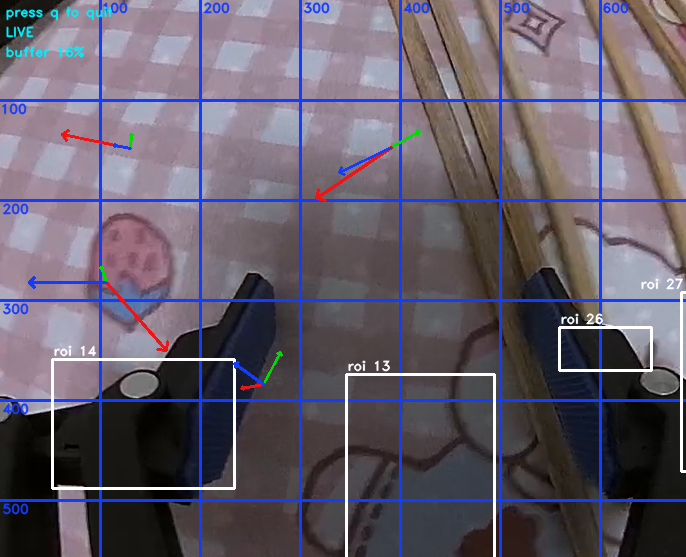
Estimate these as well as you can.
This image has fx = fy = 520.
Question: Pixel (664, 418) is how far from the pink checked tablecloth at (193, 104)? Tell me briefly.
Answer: 14 cm or so.

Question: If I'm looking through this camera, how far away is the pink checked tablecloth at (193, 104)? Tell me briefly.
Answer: Roughly 15 cm.

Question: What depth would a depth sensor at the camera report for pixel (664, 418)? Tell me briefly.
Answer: 7 cm.

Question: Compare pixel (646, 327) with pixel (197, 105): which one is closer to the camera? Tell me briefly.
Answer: Pixel (646, 327).

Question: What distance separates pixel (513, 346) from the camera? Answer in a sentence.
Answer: Pixel (513, 346) sits about 13 cm away.

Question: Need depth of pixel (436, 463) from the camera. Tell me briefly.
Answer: About 12 cm from the camera.

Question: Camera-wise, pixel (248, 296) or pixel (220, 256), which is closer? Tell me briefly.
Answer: Going with pixel (248, 296).

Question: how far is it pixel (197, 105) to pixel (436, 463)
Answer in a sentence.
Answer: My estimate is 12 cm.

